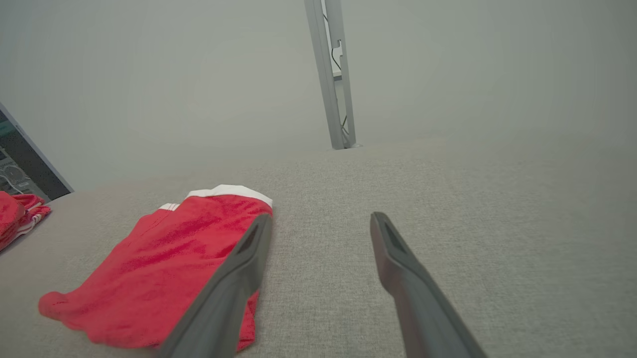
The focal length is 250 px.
Is the spot at [90, 91] nearer the camera than the spot at [453, 295], or is it the reverse? spot at [453, 295]
Is the spot at [330, 139] nearer the camera than the spot at [417, 223], or is it the reverse? spot at [417, 223]
Is the spot at [97, 125] nearer the camera than the spot at [589, 232], or is it the reverse? spot at [589, 232]
is the spot at [145, 144] closer than 200 cm to the camera
Return a boolean. true
What distance is there between the spot at [330, 139] and the spot at [453, 295]? Measure in centimetres. Leave out the unit. 59.1
